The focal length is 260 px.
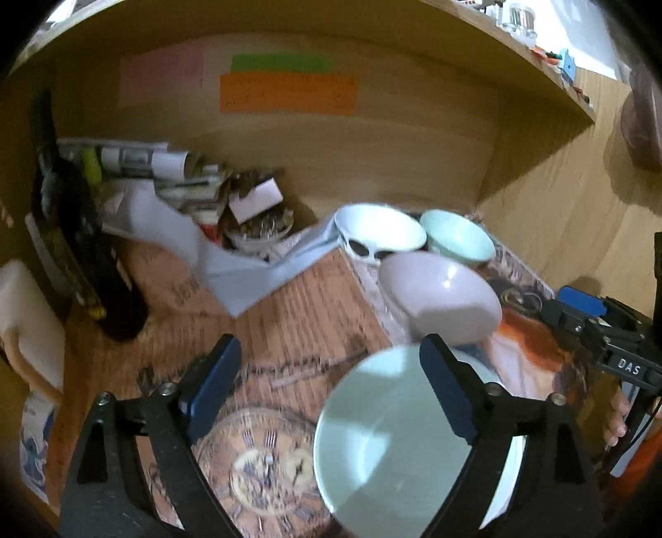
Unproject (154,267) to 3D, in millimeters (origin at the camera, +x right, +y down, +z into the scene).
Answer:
(-200, 0, 237)

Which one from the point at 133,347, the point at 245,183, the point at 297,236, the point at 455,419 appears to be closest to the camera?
the point at 455,419

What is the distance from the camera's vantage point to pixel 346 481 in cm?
13.8

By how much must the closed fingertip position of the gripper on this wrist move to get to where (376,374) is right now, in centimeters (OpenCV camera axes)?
(3.9, 5.7, 7.3)

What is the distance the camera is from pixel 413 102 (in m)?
0.34

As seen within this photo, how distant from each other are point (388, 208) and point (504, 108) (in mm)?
342

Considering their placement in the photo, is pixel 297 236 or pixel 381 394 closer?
pixel 381 394

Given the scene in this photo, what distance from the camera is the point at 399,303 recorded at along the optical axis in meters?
0.31

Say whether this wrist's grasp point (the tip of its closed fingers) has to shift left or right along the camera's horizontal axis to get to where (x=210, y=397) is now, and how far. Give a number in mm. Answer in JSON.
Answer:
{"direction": "left", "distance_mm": 41}

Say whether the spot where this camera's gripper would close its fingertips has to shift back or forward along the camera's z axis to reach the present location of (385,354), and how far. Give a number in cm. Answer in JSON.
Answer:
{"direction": "forward", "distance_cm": 8.1}

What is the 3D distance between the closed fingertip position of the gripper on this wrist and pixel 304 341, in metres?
0.14

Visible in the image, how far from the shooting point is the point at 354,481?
0.460 ft

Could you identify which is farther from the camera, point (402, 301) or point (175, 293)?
point (402, 301)

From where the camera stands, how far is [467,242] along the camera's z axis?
0.43m

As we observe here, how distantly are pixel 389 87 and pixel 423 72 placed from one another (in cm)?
7.0

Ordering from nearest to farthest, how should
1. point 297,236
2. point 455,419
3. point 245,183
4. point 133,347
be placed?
point 455,419 < point 133,347 < point 245,183 < point 297,236

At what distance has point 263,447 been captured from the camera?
164 millimetres

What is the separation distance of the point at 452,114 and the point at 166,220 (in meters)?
0.48

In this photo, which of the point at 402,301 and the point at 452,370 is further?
the point at 402,301

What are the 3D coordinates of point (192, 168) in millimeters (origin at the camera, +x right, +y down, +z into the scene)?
(-183, -131, 281)

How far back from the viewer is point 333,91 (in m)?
0.31

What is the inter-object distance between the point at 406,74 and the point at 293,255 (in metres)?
0.34

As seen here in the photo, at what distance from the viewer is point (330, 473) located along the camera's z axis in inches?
5.34

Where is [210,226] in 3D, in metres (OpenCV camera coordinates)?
(-0.154, -0.053, 0.296)

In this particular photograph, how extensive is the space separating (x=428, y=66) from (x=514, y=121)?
20.7 centimetres

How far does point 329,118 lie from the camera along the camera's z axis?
33.9 cm

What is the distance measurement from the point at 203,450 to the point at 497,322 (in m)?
0.31
